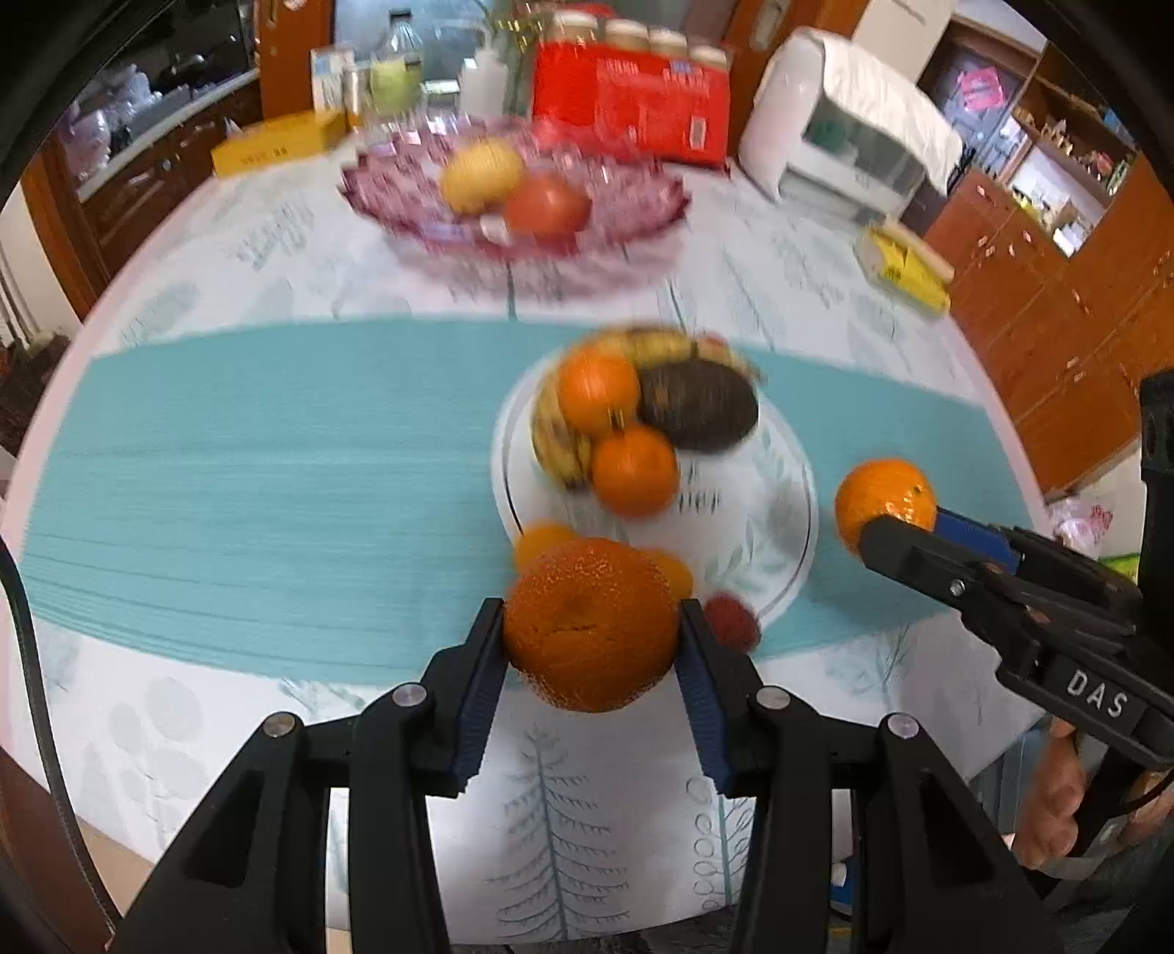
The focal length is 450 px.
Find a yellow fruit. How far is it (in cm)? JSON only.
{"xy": [486, 170], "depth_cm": 28.3}
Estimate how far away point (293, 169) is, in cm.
35.7
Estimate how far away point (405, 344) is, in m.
0.259
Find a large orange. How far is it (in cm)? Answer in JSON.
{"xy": [593, 610], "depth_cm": 9.8}
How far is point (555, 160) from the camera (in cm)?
35.5
